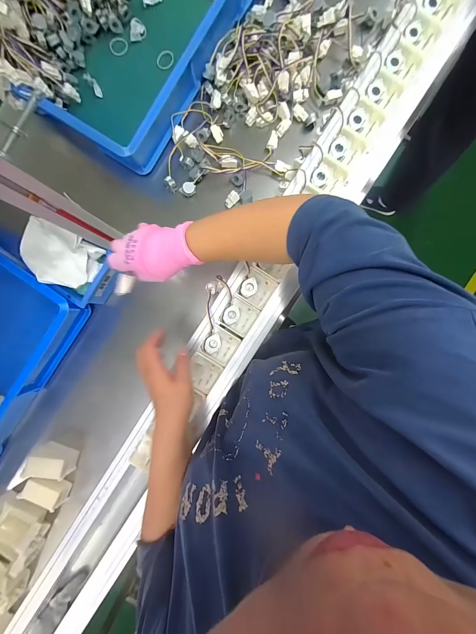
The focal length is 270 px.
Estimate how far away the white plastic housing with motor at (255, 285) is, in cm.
42.2
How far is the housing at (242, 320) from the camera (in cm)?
42.7
